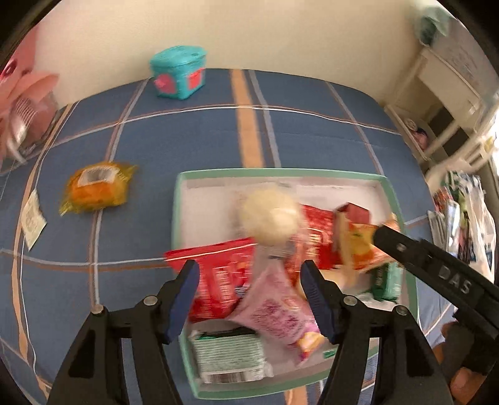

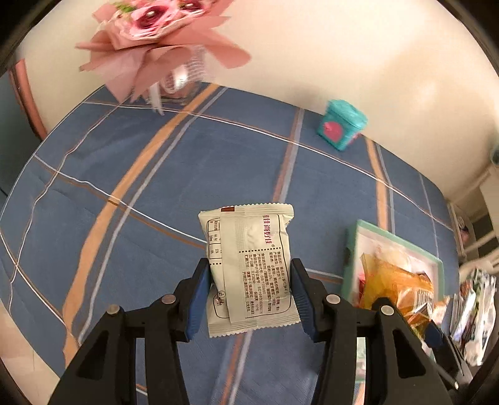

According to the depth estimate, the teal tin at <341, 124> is 31.2 centimeters from the camera.
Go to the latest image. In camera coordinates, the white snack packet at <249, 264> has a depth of 10.9 centimeters.
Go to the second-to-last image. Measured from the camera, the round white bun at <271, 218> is 16.4 centimeters away.
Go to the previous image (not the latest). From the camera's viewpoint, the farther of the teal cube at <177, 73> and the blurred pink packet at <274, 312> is the teal cube.
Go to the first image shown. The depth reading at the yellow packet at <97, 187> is 16.0 centimeters.
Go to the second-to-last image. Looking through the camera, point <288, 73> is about 36.2 centimeters away.
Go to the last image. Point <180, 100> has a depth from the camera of 34.8 centimeters.
